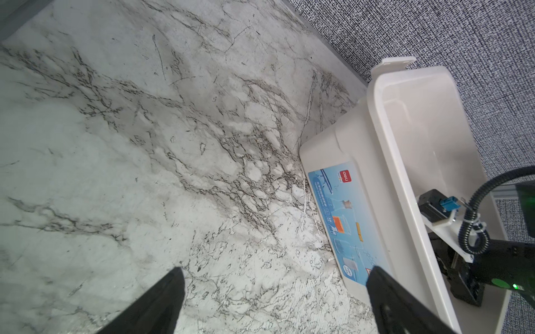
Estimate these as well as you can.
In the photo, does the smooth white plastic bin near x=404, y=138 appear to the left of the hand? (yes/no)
no
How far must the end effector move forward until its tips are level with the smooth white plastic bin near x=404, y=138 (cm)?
29.0 centimetres in the pointing direction.
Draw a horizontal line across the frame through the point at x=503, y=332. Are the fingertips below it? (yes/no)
No.
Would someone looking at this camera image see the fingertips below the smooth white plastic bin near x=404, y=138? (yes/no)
Yes.
